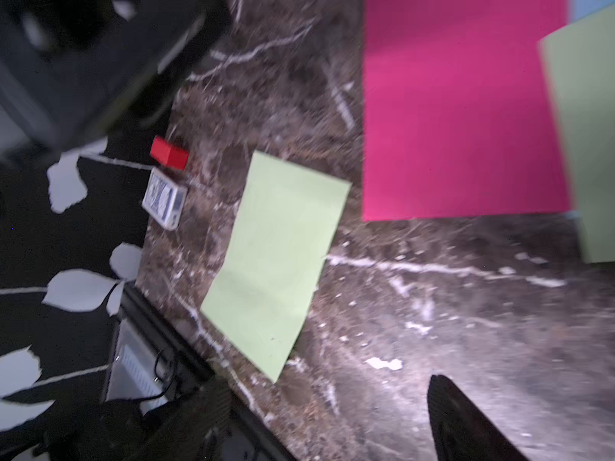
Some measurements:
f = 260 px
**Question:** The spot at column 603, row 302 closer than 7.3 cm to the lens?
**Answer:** No

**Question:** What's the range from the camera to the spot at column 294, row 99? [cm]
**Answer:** From where the picture was taken, the spot at column 294, row 99 is about 30.5 cm away.

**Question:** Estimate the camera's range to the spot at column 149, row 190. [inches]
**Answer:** The spot at column 149, row 190 appears at a camera distance of 18.1 in.

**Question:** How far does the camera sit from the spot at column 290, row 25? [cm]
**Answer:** The spot at column 290, row 25 has a depth from the camera of 31.7 cm.

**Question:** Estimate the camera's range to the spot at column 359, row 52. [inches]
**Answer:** Measured from the camera, the spot at column 359, row 52 is 10.1 in away.

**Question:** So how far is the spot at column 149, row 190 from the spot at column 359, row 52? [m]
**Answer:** Straight-line distance, the spot at column 149, row 190 to the spot at column 359, row 52: 0.388 m.

